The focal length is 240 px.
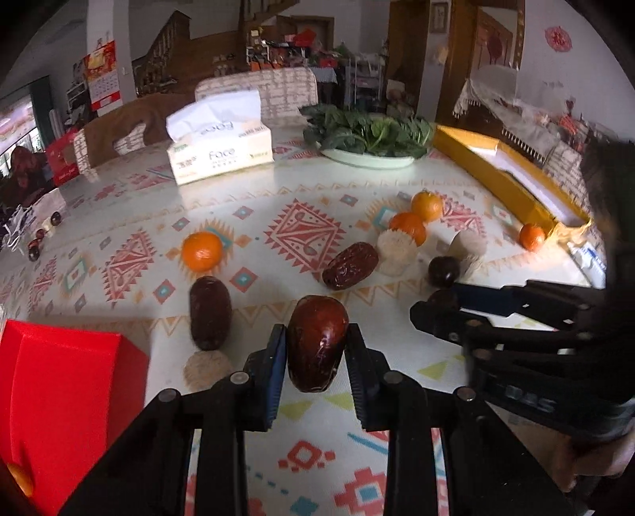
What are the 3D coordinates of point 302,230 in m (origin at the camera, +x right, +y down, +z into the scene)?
(-0.012, -0.033, 0.216)

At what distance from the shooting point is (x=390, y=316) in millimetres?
160

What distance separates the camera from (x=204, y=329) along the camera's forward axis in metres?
0.121

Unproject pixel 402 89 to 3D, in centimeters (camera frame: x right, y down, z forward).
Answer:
(117.3, -242.0, 252.3)

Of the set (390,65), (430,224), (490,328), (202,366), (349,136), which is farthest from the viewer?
(390,65)

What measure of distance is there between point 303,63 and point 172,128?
8.709 feet

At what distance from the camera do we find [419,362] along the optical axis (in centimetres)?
13.7

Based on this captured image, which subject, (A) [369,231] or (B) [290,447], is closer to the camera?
(B) [290,447]

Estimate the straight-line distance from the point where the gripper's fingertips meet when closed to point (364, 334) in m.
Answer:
0.038

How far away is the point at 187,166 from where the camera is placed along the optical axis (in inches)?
10.05

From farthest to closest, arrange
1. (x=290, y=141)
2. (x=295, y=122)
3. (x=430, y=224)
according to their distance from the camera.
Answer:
(x=295, y=122), (x=290, y=141), (x=430, y=224)

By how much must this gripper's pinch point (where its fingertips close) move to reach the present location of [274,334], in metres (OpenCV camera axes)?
(-0.019, -0.004, -0.024)

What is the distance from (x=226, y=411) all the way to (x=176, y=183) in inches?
11.75

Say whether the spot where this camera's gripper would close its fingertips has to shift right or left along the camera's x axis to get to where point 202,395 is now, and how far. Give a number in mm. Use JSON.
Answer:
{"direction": "left", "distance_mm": 39}

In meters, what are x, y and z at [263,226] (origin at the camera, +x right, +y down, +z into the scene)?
(-0.049, -0.039, 0.221)

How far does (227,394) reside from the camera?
0.222 ft

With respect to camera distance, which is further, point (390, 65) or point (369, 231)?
point (390, 65)

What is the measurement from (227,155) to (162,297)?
196 mm

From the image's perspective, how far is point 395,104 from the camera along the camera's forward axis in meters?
2.682

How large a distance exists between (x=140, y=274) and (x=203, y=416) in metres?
0.174

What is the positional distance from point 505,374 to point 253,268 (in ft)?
0.572

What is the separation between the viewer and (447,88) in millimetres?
1747

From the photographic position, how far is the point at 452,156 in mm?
358

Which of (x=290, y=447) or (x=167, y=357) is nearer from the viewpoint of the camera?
(x=290, y=447)

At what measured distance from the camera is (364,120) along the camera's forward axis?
288 mm

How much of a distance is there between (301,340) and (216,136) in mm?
272

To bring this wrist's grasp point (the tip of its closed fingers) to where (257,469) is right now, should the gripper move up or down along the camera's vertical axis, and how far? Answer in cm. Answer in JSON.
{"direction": "down", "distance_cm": 7.3}
